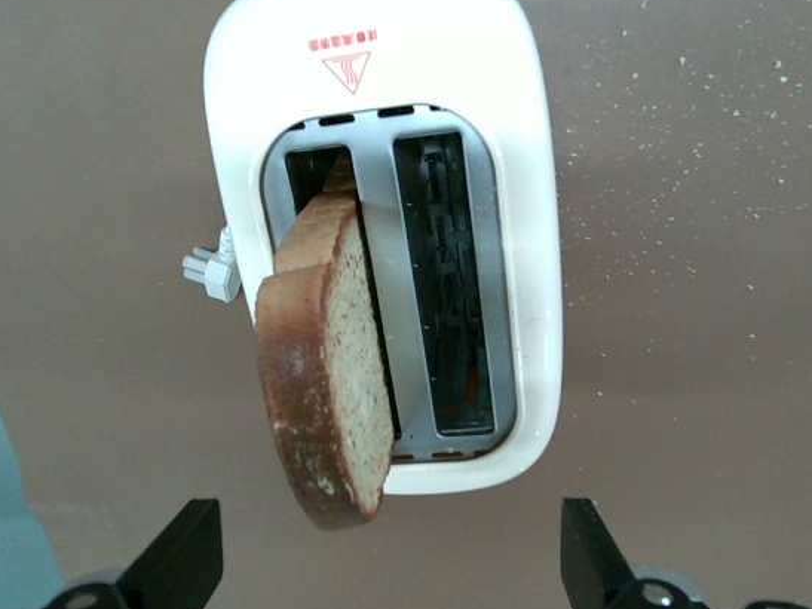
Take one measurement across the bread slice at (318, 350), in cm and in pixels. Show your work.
Real span ~ 10.5 cm
Edges: (296, 218), (348, 524)
Span in pixels = sqrt((348 - 296)**2 + (524 - 218)**2) = 310 px
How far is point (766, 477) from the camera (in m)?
0.424
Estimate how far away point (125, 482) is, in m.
0.487
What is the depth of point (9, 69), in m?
0.369
